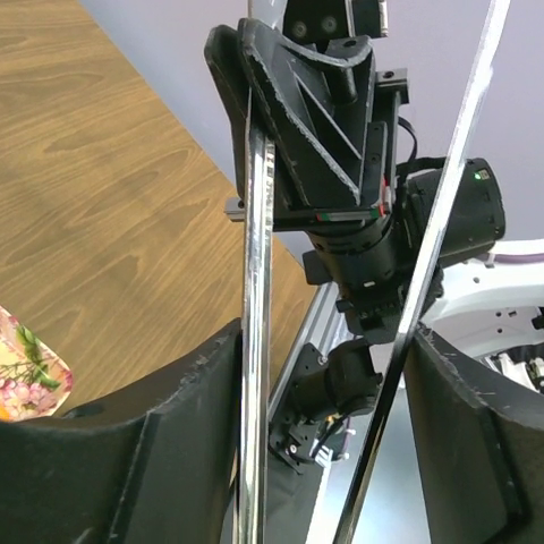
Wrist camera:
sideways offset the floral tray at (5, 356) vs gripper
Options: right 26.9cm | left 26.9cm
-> left 26.9cm
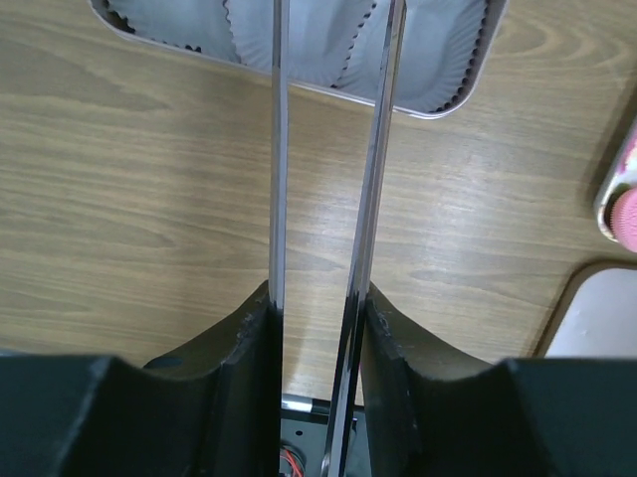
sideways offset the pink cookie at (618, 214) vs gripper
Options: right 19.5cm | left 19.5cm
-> right 19.5cm
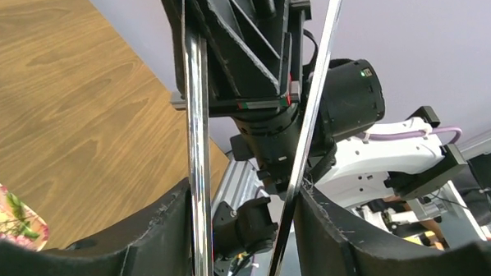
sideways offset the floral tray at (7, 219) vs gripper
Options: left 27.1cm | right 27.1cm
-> left 27.1cm
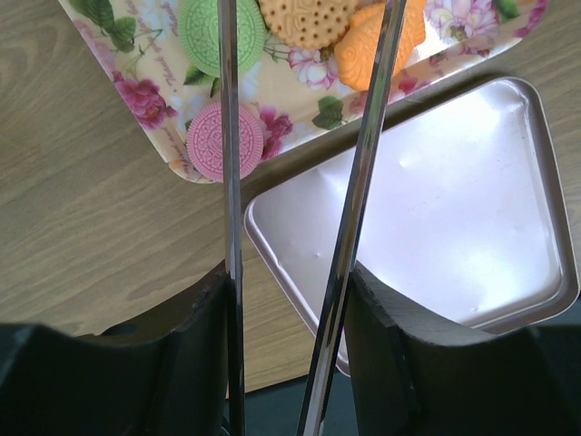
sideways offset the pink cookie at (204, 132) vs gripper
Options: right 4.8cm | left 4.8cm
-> left 4.8cm
